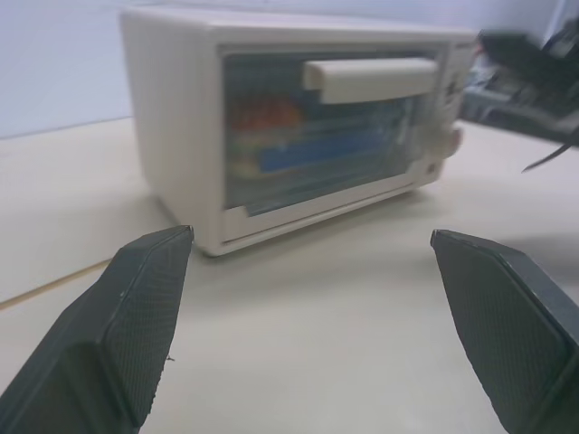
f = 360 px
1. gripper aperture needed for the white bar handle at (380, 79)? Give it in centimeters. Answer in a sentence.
The physical width of the white bar handle at (380, 79) comes out to 2.9 cm.
